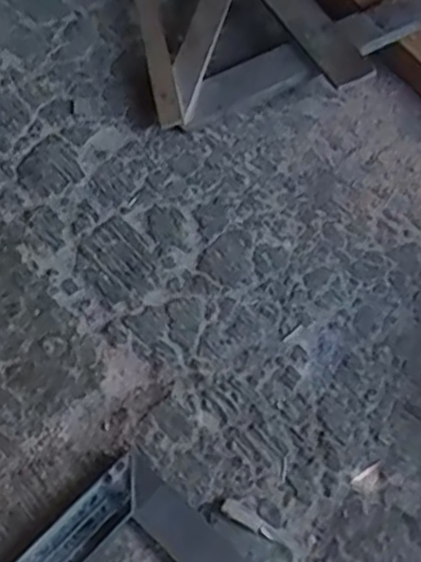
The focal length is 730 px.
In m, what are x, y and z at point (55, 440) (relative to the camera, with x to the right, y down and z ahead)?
(-0.137, 0.141, 0.646)

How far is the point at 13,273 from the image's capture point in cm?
73.1

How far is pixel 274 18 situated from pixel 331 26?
0.257 feet

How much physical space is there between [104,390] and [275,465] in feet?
0.546

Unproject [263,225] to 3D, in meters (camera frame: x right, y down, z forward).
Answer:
(0.056, -0.060, 0.792)

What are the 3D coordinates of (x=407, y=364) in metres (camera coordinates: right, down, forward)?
(0.186, 0.079, 0.721)

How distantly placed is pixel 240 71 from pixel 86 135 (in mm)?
194

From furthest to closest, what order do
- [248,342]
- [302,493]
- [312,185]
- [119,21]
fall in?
[119,21], [312,185], [248,342], [302,493]

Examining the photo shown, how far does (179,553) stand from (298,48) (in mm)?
570

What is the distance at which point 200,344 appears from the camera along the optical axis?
0.709 m

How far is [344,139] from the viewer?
86.2cm

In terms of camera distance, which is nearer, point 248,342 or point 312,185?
point 248,342

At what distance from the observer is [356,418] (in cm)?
68.2

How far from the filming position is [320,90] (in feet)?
2.898

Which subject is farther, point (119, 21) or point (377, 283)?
point (119, 21)

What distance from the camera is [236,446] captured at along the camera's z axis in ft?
2.161

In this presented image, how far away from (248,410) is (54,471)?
0.181 meters

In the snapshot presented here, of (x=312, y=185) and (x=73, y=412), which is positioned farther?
(x=312, y=185)

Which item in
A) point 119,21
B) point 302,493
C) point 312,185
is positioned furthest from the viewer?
point 119,21

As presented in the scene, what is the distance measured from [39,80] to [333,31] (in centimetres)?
35.7

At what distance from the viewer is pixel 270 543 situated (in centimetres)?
61.4

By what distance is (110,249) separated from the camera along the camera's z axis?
29.88 inches

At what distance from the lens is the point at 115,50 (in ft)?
3.009
